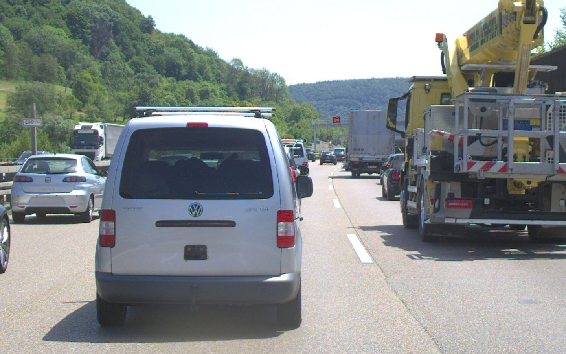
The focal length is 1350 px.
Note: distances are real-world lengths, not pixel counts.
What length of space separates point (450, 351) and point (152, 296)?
2336 millimetres

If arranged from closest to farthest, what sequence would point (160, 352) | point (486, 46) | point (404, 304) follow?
point (160, 352)
point (404, 304)
point (486, 46)

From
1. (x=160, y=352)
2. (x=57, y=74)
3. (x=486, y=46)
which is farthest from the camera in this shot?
(x=57, y=74)

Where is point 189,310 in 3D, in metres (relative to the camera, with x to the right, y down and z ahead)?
(-0.73, 1.04, 10.55)

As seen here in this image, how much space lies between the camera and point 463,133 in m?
20.5

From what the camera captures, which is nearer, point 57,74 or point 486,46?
point 486,46

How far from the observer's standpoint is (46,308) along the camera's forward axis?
12988 mm

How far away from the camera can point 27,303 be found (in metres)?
13.4

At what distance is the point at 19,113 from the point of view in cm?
4194

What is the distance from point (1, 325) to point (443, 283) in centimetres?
566

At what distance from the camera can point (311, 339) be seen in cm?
1105

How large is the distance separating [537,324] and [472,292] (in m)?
2.72

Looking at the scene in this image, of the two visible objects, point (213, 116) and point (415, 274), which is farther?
point (415, 274)

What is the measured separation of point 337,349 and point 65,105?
32206 millimetres

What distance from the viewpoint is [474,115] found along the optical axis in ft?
69.8

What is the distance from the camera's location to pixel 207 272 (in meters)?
10.6

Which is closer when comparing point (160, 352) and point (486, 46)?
point (160, 352)

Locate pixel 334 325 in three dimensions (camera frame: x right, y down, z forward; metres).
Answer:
(0.45, 1.29, 11.75)

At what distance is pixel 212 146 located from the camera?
12.7m

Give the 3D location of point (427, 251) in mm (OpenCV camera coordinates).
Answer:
(2153, 1112, 20131)

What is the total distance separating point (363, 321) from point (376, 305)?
3.79 ft

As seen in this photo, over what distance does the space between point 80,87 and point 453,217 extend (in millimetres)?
22918

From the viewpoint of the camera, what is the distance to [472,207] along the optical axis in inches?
759
